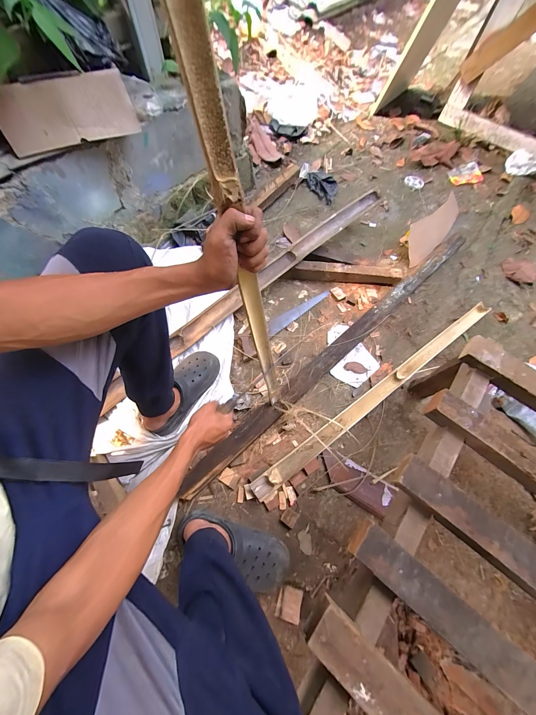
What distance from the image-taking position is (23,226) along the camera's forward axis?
68.8 centimetres

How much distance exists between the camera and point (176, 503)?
0.68m

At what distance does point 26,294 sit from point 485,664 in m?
0.73

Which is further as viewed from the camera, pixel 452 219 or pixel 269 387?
pixel 452 219

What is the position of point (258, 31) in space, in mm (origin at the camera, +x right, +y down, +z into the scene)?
(-66, -2187, 1687)

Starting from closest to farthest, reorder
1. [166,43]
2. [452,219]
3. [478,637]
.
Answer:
[478,637], [166,43], [452,219]

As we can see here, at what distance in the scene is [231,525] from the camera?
612 millimetres

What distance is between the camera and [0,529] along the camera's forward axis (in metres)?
0.29

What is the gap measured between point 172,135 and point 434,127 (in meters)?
1.63

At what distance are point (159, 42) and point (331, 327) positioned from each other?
1.09 m

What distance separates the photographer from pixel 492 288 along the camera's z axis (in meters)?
1.03

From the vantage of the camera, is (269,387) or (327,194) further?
(327,194)

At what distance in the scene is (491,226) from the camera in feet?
3.88

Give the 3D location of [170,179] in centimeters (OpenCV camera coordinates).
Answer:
(-37.3, -68.0, 96.2)

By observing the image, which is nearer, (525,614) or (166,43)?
(525,614)

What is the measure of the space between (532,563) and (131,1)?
5.173 ft

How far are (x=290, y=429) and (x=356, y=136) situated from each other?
1706 mm

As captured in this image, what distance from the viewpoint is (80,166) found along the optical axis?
72.5 centimetres

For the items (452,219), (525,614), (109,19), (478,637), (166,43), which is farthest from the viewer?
(452,219)

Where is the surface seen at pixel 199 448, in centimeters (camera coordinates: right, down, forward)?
(-13.0, 17.2, 47.9)

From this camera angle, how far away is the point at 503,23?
1.24 meters

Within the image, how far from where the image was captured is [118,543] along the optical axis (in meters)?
0.30

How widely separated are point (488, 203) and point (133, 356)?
1.74m
